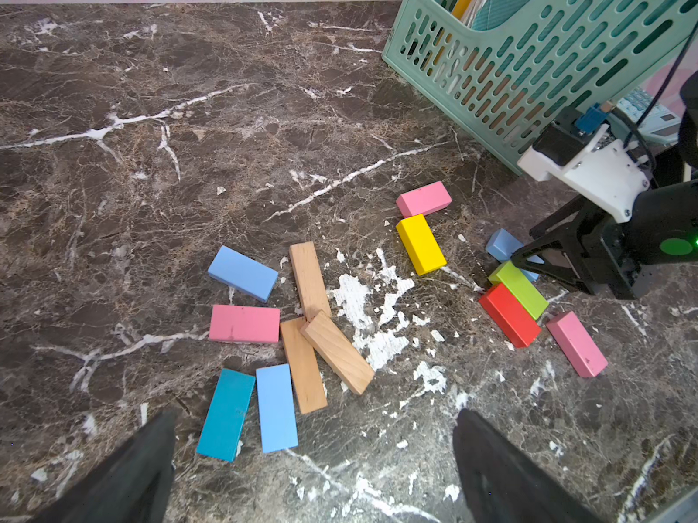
remaining TCP advance to the yellow brick at (414, 229) - 241 millimeters
end effector lateral offset to the pink brick at (576, 344) - 281 millimeters right
forward distance from the gripper tips along the gripper's axis to the green brick at (507, 275) - 221 millimeters
